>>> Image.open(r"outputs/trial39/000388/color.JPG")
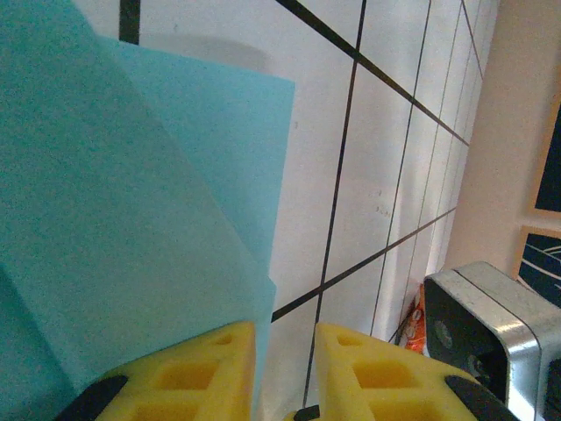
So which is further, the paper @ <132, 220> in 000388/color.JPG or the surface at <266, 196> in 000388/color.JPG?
the surface at <266, 196> in 000388/color.JPG
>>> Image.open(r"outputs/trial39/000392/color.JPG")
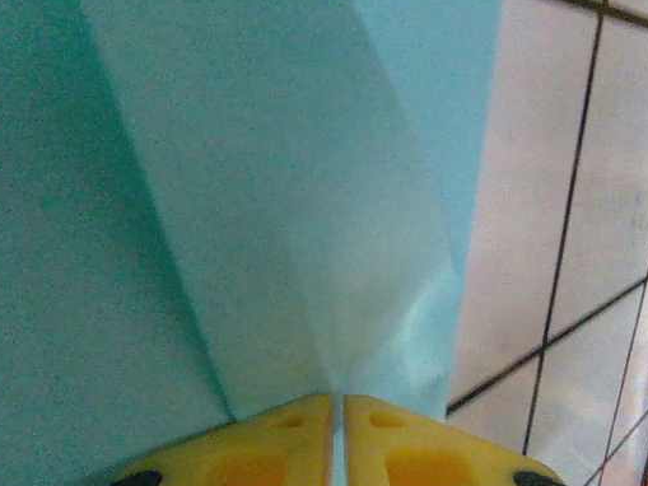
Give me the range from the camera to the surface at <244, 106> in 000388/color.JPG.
approx. 0.089 meters
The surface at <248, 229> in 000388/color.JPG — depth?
approx. 0.103 meters
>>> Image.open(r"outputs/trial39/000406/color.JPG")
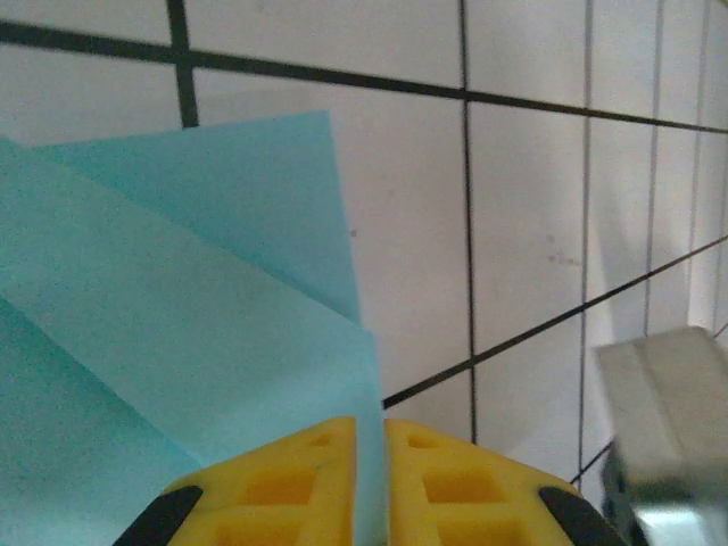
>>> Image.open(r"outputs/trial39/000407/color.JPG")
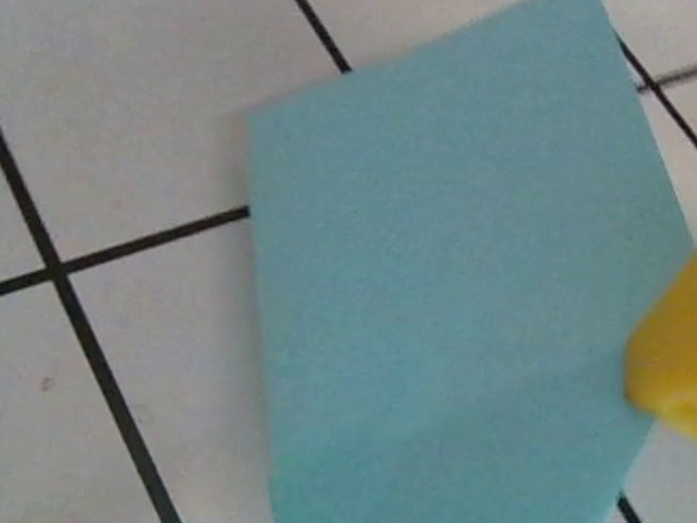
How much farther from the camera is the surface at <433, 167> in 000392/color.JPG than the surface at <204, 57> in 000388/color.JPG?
0.022 meters
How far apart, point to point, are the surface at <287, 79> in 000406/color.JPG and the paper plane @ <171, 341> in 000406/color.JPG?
approx. 0.070 meters
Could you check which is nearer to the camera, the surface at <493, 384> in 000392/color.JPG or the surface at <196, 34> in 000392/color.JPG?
the surface at <196, 34> in 000392/color.JPG
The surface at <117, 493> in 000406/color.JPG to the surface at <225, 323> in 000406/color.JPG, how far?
approx. 0.042 meters
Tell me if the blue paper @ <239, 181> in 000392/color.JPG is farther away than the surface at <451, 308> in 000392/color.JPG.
no
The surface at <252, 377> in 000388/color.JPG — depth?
approx. 0.088 meters
